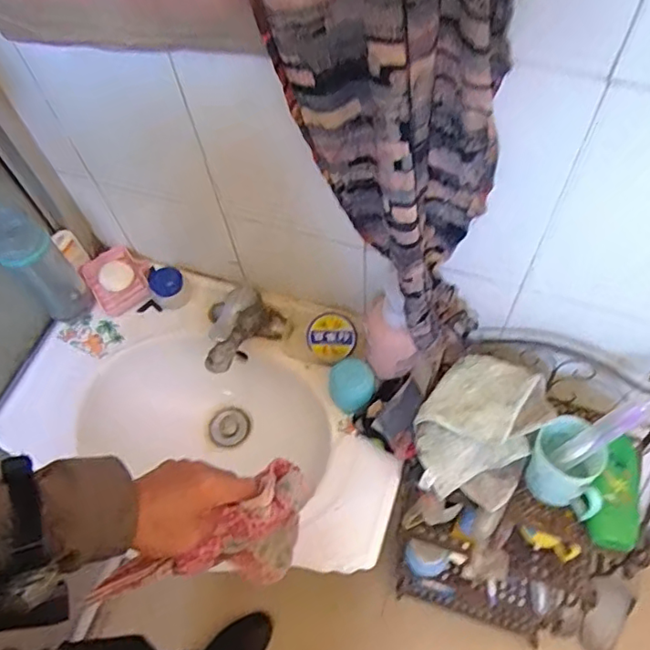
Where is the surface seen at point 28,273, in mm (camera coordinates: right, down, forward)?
(-401, -71, 802)

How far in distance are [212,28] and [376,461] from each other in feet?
1.780

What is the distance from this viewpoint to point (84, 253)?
3.025ft

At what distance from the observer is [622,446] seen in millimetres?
755

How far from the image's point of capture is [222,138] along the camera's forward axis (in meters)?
0.703

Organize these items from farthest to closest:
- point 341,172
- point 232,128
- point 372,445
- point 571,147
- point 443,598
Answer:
point 443,598, point 372,445, point 232,128, point 341,172, point 571,147

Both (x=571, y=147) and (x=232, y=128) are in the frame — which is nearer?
(x=571, y=147)

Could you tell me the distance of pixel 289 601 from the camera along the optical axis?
1.299 m

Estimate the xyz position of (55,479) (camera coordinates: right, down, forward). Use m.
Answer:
(-0.212, 0.122, 0.468)

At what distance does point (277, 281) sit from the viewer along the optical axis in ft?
2.960

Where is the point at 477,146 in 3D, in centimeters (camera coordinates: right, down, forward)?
(13.5, -15.8, 50.0)

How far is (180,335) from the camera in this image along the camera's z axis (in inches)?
35.33

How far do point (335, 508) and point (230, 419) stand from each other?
0.250 m

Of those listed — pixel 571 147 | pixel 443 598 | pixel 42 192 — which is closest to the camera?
pixel 571 147

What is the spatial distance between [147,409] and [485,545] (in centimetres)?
55.4

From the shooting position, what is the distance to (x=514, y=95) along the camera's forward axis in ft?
1.540

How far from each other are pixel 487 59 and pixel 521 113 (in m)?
0.078

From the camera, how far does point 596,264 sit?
61.0 cm

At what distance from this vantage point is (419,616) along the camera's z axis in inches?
49.09

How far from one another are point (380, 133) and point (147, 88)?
1.077 feet

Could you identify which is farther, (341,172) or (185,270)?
(185,270)

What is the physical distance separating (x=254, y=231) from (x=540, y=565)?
684 millimetres
